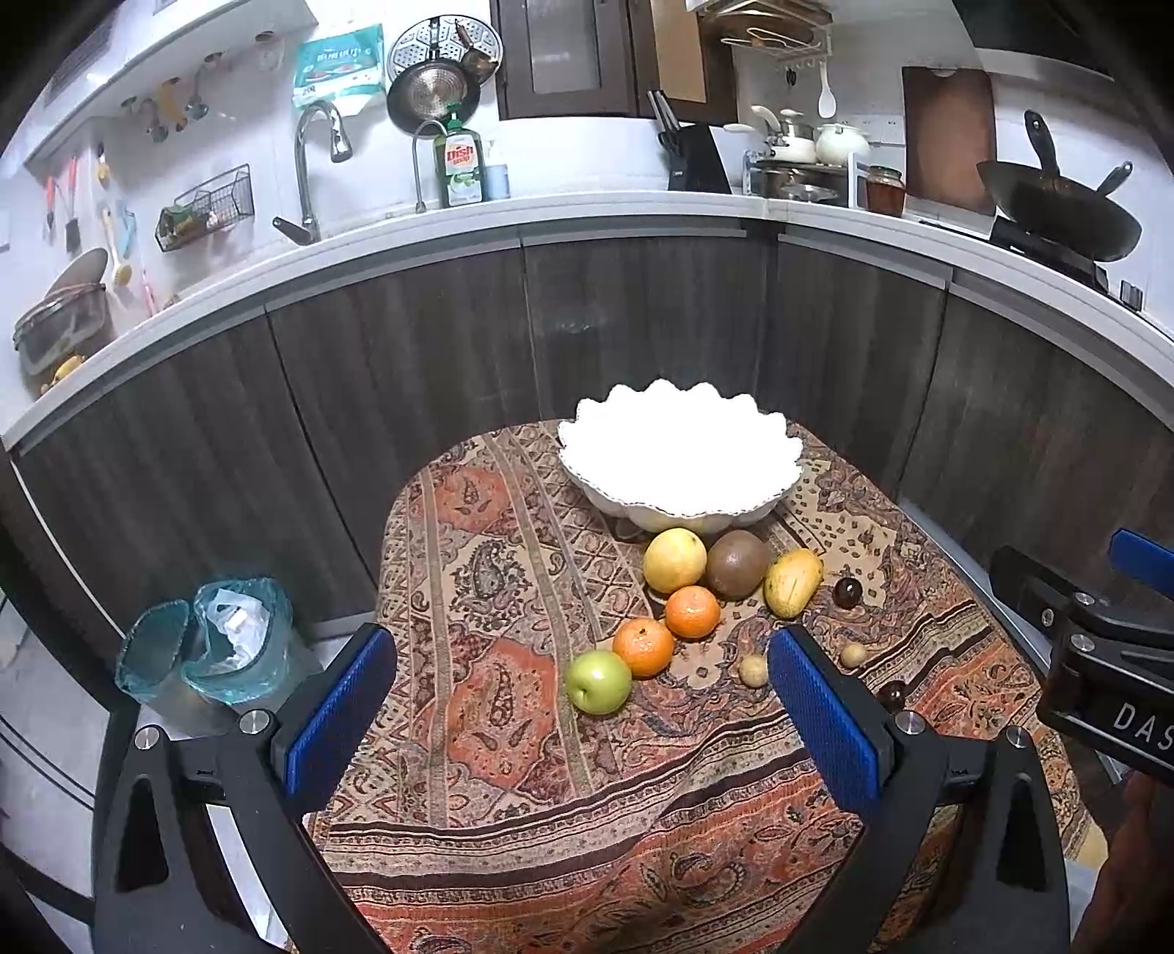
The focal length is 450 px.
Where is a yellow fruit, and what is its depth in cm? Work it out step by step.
Pixel: (674, 558)
Opposite edges: (643, 572), (703, 546)
Size in the image = sqrt((703 - 643)**2 + (572 - 546)**2) = 65 px
Physical size ~ 5.7 cm
Depth = focal length * physical size / size in the image = 450 * 5.7 / 65 = 39.5 cm
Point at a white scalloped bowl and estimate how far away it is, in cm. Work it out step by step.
Pixel: (743, 465)
Opposite edges: (560, 451), (798, 462)
Size in the image = sqrt((798 - 560)**2 + (462 - 451)**2) = 238 px
Physical size ~ 27.0 cm
Depth = focal length * physical size / size in the image = 450 * 27.0 / 238 = 51.1 cm
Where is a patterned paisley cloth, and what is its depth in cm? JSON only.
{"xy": [491, 816], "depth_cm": 24.9}
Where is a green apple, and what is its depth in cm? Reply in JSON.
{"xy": [596, 677], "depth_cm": 29.7}
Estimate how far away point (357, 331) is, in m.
0.58
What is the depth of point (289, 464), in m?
0.65
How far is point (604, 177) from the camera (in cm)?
99.2
